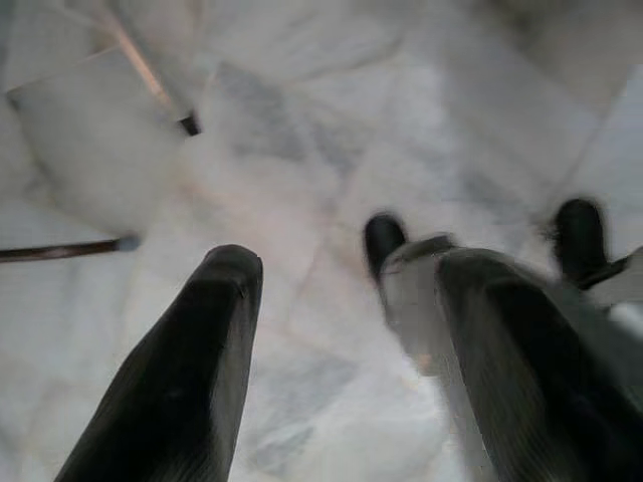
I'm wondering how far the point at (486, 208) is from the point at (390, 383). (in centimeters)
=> approximately 31.4 cm
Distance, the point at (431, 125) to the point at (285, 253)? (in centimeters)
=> approximately 29.6 cm
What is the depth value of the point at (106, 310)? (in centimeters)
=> approximately 71.8 cm
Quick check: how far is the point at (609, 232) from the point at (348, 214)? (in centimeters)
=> approximately 38.6 cm
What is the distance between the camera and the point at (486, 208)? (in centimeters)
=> approximately 61.3 cm
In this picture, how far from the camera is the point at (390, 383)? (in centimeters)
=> approximately 65.9 cm
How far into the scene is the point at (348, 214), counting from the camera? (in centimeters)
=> approximately 63.3 cm
